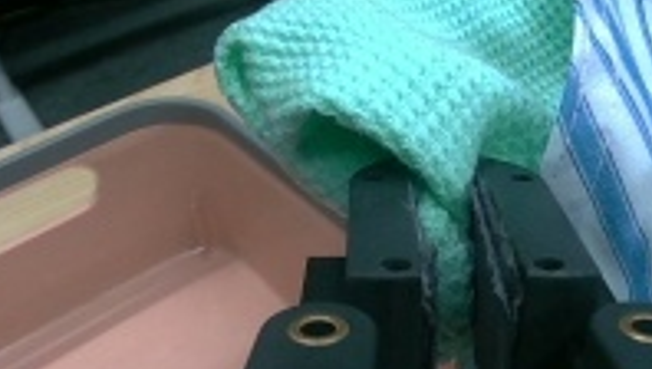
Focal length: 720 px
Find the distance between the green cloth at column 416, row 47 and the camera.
~11.2 centimeters.
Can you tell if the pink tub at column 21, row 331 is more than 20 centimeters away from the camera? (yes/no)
Yes.
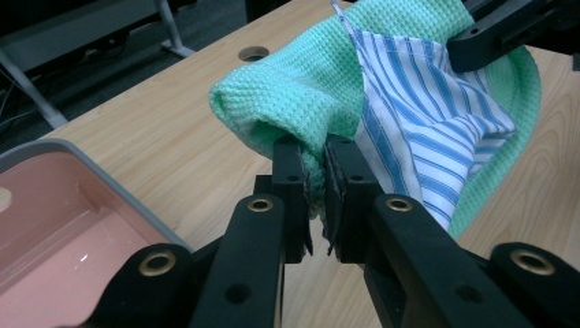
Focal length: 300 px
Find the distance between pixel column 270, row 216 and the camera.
~6.9 centimeters.
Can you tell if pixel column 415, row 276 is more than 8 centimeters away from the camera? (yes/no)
No.
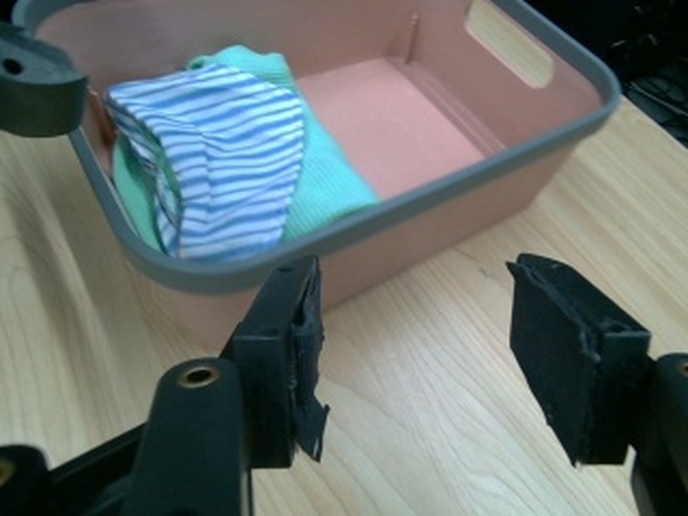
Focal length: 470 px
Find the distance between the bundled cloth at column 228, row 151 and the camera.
~26.7 centimeters.
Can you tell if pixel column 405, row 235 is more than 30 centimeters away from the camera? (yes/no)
No.
